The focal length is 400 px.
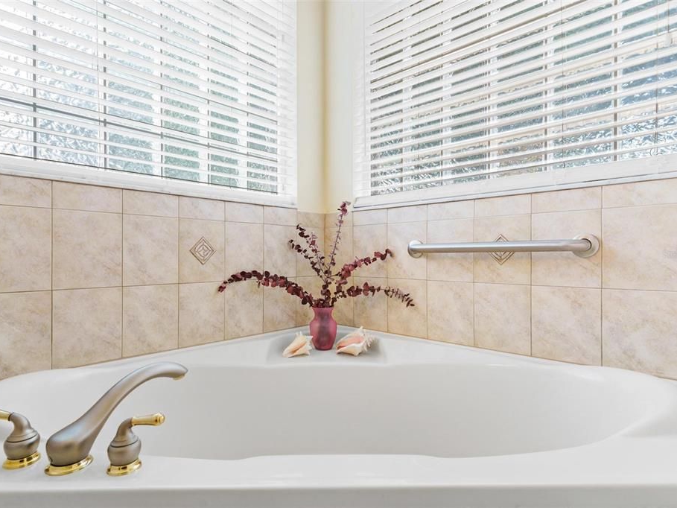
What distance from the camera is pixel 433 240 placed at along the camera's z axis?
4.99 ft

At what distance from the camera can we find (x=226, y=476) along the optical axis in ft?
1.87

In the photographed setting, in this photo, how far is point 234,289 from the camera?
1.53 meters

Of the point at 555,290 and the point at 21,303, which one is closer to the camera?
the point at 21,303

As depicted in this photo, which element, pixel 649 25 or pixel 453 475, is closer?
pixel 453 475

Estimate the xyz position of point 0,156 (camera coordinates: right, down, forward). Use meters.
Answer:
(-0.90, -0.26, 1.03)

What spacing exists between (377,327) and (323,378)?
1.48 ft

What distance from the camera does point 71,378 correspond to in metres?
1.03

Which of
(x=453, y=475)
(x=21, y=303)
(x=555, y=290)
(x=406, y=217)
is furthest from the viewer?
(x=406, y=217)

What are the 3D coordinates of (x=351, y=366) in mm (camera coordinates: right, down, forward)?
(43, 376, 1325)

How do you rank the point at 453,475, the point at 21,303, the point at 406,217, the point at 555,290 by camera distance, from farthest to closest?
the point at 406,217, the point at 555,290, the point at 21,303, the point at 453,475

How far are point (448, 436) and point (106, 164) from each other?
4.54ft

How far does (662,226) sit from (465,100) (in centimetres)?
73

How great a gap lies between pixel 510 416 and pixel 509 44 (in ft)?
3.92

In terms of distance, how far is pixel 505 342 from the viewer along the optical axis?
53.2 inches

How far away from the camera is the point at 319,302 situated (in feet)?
5.08

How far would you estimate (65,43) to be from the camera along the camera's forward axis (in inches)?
45.4

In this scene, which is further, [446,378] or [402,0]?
[402,0]

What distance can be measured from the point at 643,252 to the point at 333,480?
3.43 ft

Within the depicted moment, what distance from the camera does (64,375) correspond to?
1024 millimetres

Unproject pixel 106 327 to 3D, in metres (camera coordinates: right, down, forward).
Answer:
(-0.72, 0.23, 1.20)

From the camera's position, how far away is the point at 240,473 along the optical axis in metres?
0.58

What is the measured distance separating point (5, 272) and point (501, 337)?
1492 millimetres
